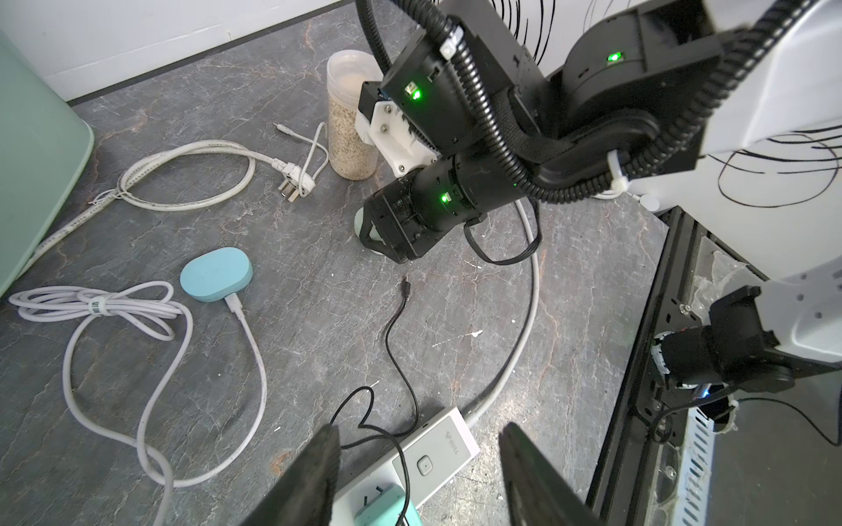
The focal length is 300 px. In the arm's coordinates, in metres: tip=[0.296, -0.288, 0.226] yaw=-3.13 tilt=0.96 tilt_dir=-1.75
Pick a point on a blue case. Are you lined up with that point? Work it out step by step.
Blue case: pixel (216, 273)
Going straight down, the gripper lands at: (360, 426)
Error right in the picture ~ -0.150 m
Error up in the picture ~ 0.124 m
Picture right, in the arm's axes = (cos(yaw), sin(yaw)) = (cos(-3.13), sin(-3.13)) = (-1.000, -0.012)
Picture up, in the arm's axes = (-sin(yaw), cos(yaw)) = (0.012, -1.000)
Move = error right * picture right + error up * picture up = -0.150 * (-1.000, -0.012) + 0.124 * (0.012, -1.000) = (0.151, -0.122) m
New position = tip + move = (0.296, -0.288) + (0.151, -0.122) = (0.447, -0.410) m
Distance to move = sqrt(0.151**2 + (-0.122)**2) = 0.194 m
Lined up (within 0.02 m)? 0.194 >= 0.02, so no
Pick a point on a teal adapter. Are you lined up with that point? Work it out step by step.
Teal adapter: pixel (387, 505)
Going straight down, the gripper lands at: (360, 426)
Error right in the picture ~ 0.022 m
Error up in the picture ~ -0.052 m
Picture right, in the arm's axes = (cos(yaw), sin(yaw)) = (cos(-3.13), sin(-3.13)) = (-1.000, -0.012)
Picture up, in the arm's axes = (-sin(yaw), cos(yaw)) = (0.012, -1.000)
Move = error right * picture right + error up * picture up = 0.022 * (-1.000, -0.012) + (-0.052) * (0.012, -1.000) = (-0.023, 0.052) m
New position = tip + move = (0.296, -0.288) + (-0.023, 0.052) = (0.273, -0.236) m
Distance to move = sqrt((-0.023)**2 + 0.052**2) = 0.057 m
Lined up (within 0.02 m)? 0.057 >= 0.02, so no
